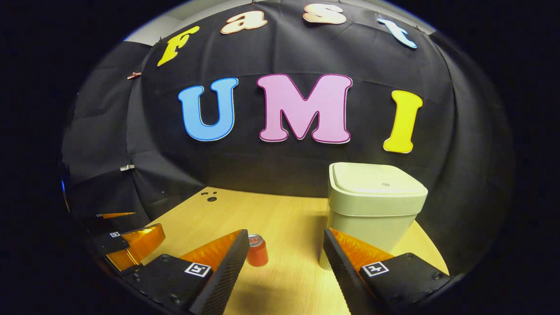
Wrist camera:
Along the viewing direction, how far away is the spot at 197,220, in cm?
53.3 cm

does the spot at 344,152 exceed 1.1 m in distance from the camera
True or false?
False

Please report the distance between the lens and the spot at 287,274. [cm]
28.7 cm

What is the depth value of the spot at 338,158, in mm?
588 mm

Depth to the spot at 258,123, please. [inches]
23.4 in

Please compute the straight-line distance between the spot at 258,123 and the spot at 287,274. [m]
0.587 m

